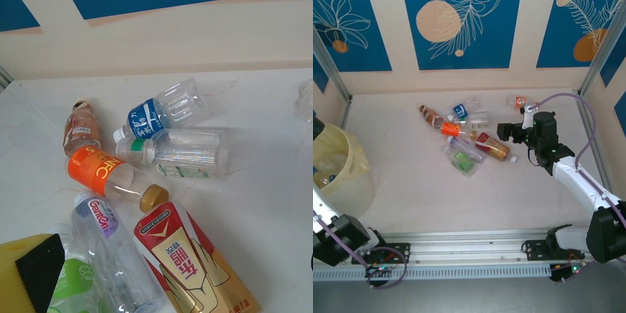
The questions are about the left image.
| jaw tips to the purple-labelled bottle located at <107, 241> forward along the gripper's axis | 0.144 m |
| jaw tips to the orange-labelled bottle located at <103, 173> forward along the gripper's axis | 0.224 m |
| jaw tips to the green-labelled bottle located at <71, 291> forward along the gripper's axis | 0.101 m |
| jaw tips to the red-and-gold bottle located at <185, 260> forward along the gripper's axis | 0.100 m |
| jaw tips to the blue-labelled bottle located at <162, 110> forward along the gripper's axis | 0.306 m |
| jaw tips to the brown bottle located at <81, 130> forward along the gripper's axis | 0.309 m |
